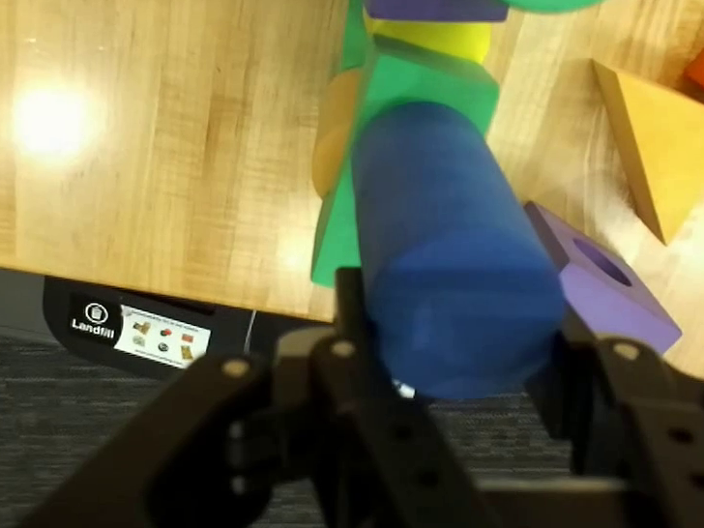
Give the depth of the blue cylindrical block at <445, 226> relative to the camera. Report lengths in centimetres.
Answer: 14.1
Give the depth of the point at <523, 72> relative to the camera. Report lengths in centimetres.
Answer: 38.4
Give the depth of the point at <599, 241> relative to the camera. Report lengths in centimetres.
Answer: 43.1
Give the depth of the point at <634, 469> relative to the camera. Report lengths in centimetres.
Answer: 9.9
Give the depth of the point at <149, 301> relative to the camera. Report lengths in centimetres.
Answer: 98.0
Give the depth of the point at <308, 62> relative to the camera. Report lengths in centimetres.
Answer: 38.2
